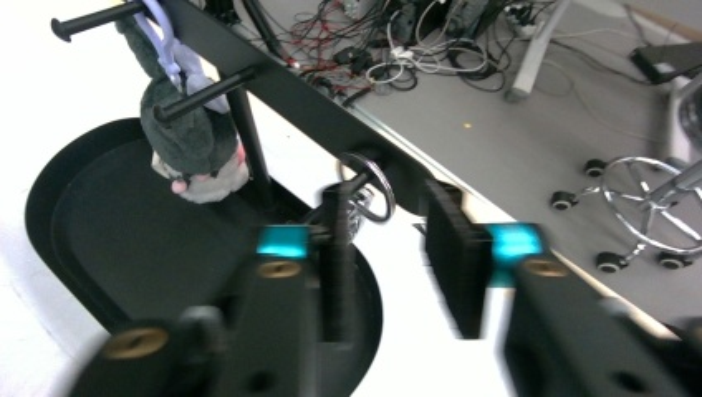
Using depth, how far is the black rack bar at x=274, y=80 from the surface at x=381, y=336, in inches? 7.3 in
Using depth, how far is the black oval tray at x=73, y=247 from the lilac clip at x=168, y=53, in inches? 7.6 in
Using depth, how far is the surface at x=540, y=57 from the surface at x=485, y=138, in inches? 18.7 in
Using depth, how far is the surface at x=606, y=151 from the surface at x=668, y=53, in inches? 28.9 in
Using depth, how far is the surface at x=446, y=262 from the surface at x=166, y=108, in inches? 4.4 in
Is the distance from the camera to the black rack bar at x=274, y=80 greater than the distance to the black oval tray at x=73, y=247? No
